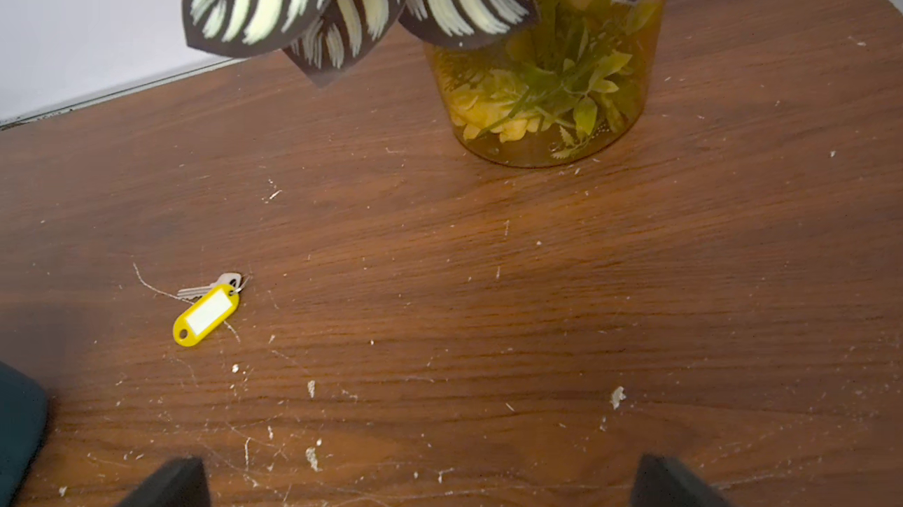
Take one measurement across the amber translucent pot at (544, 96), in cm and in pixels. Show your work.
True size ≈ 13.1 cm
Edges: (435, 73), (654, 59)
Apparent size = sqrt((654 - 435)^2 + (73 - 59)^2) = 219 px
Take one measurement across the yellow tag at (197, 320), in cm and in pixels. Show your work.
True size ≈ 5.2 cm
Edges: (175, 340), (232, 291)
Apparent size = sqrt((232 - 175)^2 + (340 - 291)^2) = 75 px
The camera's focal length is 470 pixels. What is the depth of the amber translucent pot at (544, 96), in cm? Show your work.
Distance from the camera = focal length * true size / apparent size = 470 * 13.1 / 219 = 28.1 cm
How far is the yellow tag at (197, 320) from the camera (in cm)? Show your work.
Distance from the camera = focal length * true size / apparent size = 470 * 5.2 / 75 = 32.6 cm
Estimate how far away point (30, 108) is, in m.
0.621
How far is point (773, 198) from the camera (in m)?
0.262
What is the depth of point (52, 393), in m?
0.341
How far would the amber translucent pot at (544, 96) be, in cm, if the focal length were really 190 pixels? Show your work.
Distance from the camera = focal length * true size / apparent size = 190 * 13.1 / 219 = 11.4 cm
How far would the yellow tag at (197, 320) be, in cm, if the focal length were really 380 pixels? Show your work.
Distance from the camera = focal length * true size / apparent size = 380 * 5.2 / 75 = 26.3 cm
